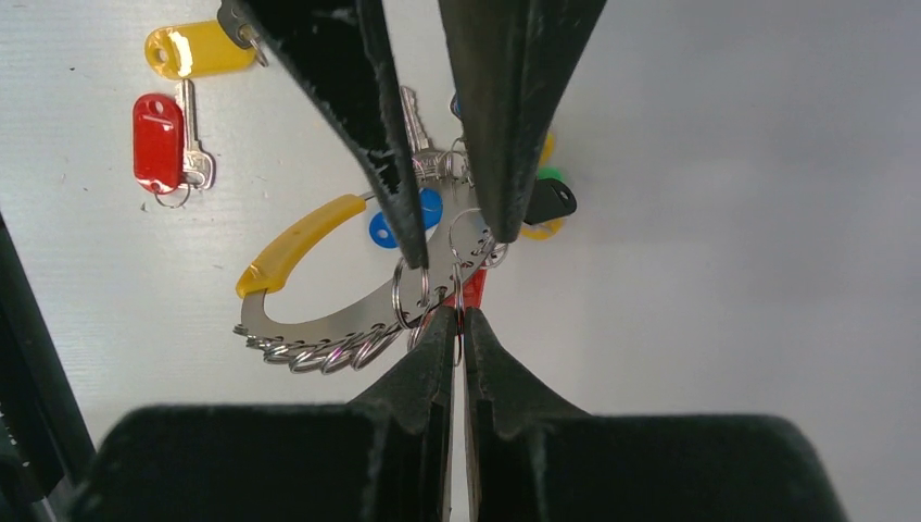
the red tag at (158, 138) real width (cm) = 2.3
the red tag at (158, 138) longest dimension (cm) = 4.8
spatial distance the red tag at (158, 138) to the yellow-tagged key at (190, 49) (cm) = 4.6
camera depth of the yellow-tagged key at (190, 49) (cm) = 21.1
